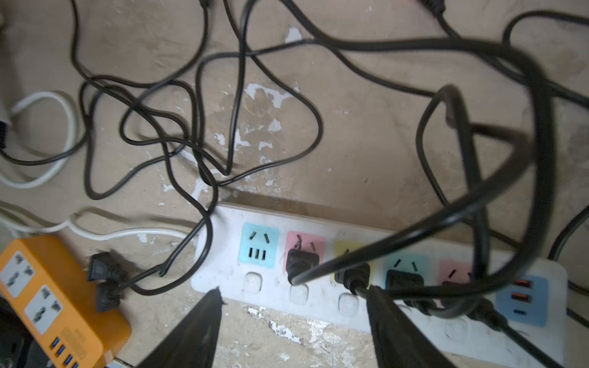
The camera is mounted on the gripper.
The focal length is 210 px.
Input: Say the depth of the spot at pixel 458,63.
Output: 20.8 centimeters.
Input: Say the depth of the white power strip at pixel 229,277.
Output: 18.8 centimeters.
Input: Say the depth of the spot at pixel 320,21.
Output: 23.3 centimeters.
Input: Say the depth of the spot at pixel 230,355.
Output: 21.2 centimeters.
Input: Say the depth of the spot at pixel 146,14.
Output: 26.6 centimeters.
